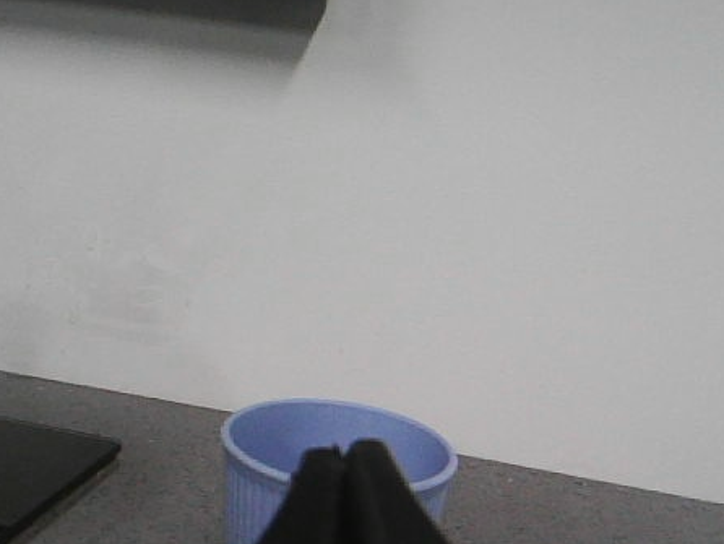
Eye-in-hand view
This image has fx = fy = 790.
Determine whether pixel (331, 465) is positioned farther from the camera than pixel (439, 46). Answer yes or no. no
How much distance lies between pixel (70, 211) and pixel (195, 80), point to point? 13.8 cm
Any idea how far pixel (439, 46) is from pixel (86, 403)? 35.4 cm
